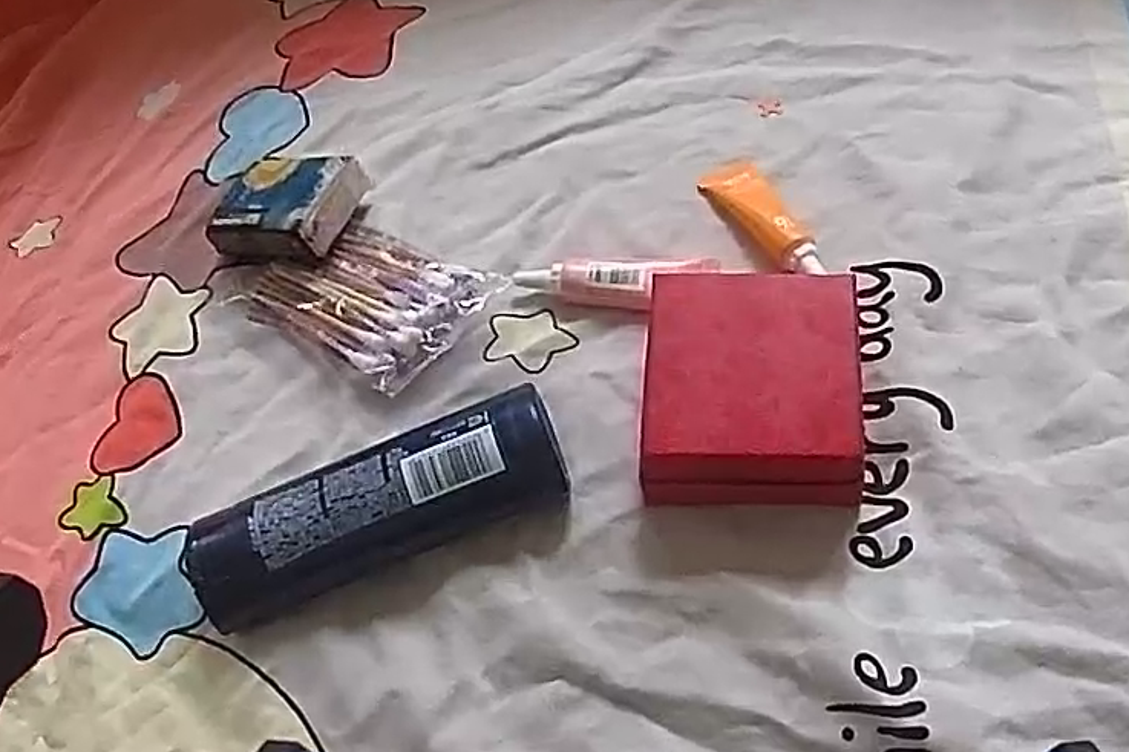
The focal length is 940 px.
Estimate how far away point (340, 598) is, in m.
0.309
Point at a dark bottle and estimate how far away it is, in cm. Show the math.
Location: (480, 466)
Edges: (352, 457), (393, 560)
Size in pixels = √((393 − 352)² + (560 − 457)²) = 111 px
Real size ≈ 3.7 cm
Distance = focal length × real size / size in pixels = 940 × 3.7 / 111 = 31.3 cm
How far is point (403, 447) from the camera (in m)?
0.297
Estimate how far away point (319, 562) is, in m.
0.294
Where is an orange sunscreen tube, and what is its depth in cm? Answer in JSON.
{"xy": [743, 196], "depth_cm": 34.7}
